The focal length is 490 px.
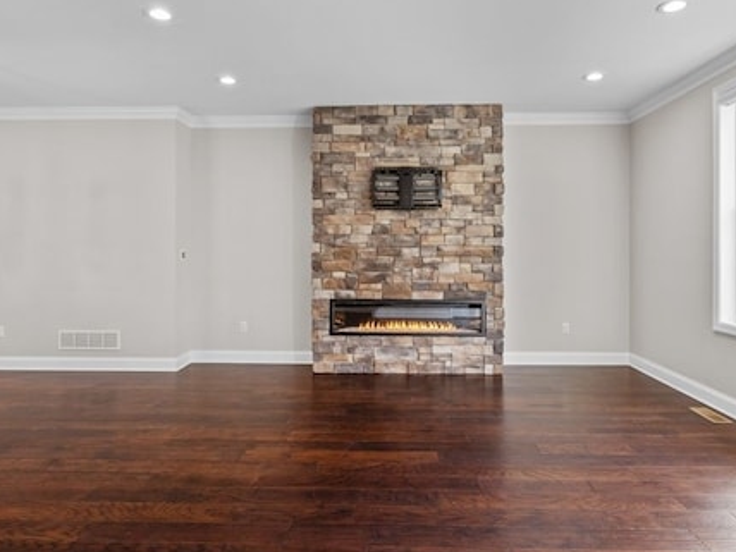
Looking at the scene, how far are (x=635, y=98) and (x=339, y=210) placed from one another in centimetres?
304

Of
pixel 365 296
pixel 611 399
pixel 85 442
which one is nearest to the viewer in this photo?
pixel 85 442

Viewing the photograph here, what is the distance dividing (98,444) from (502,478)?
2.48 meters

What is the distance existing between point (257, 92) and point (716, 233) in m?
4.01

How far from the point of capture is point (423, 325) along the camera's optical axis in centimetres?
500

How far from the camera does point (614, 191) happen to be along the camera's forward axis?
509 centimetres

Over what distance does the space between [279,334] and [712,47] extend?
457 cm

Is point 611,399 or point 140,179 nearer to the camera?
point 611,399

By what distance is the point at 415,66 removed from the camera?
3734 millimetres

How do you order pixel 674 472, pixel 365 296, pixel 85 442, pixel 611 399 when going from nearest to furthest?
pixel 674 472, pixel 85 442, pixel 611 399, pixel 365 296

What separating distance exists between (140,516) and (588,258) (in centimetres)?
458

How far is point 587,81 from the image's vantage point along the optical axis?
159 inches

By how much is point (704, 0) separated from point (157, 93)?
4.28 m

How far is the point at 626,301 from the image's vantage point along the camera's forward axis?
5144mm

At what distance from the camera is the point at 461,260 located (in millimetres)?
4865

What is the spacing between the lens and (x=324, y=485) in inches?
102

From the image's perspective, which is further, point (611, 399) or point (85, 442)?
point (611, 399)

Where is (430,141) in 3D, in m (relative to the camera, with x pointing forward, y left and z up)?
(4.82, -0.63, 1.35)

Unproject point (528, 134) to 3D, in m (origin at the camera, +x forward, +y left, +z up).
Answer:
(5.13, -1.73, 1.52)

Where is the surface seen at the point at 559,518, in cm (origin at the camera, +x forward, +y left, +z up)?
(226, -87, -109)

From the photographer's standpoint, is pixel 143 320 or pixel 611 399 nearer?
pixel 611 399

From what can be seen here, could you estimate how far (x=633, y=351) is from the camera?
5.09 meters

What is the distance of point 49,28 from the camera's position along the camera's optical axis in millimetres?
3155
